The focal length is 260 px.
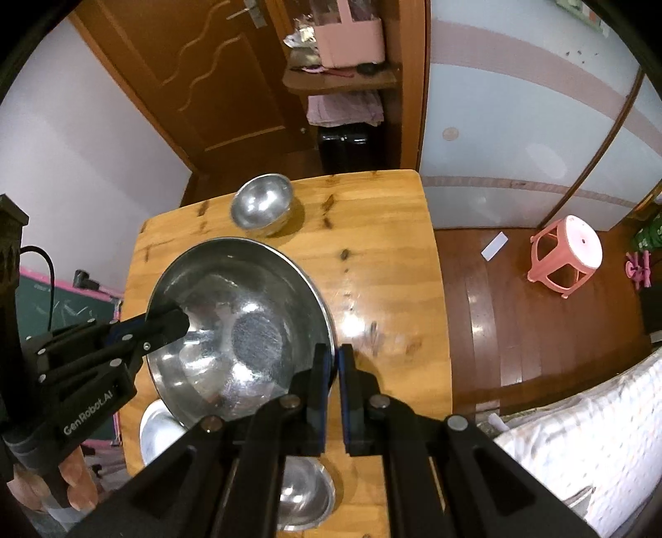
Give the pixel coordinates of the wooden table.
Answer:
[393, 269]

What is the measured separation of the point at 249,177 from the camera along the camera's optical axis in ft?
4.537

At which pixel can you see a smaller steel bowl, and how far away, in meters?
(261, 205), 0.402 meters

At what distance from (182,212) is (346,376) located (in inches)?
22.20

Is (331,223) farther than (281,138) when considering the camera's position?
No

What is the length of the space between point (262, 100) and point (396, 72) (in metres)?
0.885

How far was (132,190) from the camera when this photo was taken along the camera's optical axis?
36.92 inches

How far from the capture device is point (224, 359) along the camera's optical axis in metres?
0.153

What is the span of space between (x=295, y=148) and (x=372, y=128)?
68.2 centimetres

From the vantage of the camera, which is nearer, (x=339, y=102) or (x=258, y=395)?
(x=258, y=395)

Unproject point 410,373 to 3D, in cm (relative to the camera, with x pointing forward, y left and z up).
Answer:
(31.6, -10.5, -11.9)

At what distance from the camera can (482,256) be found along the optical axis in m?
1.006

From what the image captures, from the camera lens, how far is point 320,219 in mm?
412

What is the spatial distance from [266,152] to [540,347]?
5.947ft

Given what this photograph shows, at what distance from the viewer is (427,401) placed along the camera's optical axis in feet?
0.982

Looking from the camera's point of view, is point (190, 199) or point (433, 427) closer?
point (433, 427)

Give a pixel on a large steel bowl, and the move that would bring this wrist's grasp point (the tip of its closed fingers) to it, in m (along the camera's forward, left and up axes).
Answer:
(239,327), offset (0.025, 0.061, 0.009)

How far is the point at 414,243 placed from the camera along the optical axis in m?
0.371

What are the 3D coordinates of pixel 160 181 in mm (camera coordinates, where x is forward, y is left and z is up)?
(1139, 1000, 606)

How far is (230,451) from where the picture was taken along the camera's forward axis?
0.060m

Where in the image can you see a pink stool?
(567, 253)
